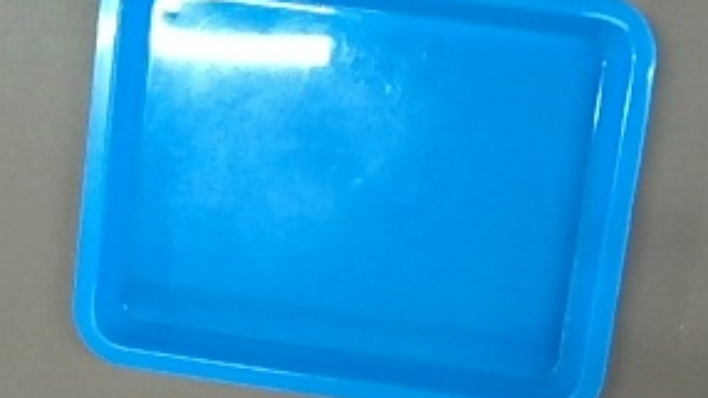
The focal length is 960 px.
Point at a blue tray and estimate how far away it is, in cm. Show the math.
Location: (360, 179)
Edge pixels: (86, 142), (630, 219)
Size in the image = √((630 - 86)² + (219 - 142)²) = 549 px
Physical size ≈ 33.4 cm
Depth = focal length × physical size / size in the image = 960 × 33.4 / 549 = 58.4 cm
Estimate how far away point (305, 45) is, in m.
0.599
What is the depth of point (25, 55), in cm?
61.0
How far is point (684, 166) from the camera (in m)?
0.597
